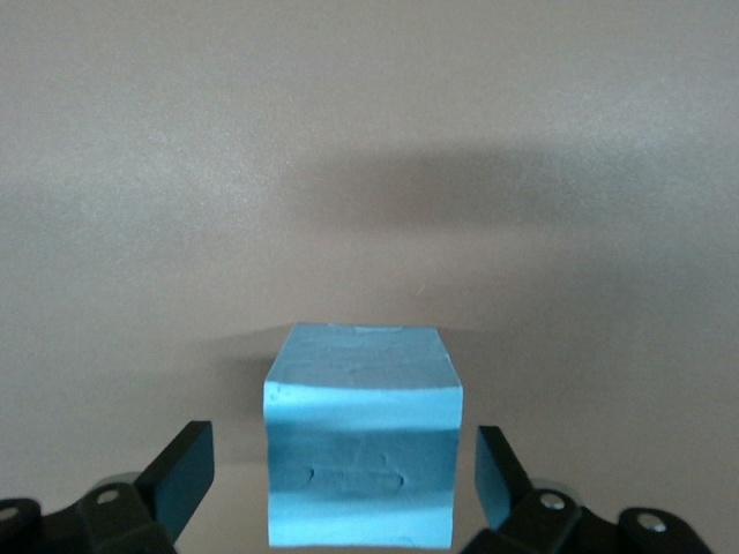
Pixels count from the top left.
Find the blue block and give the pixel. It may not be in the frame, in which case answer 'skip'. [359, 457]
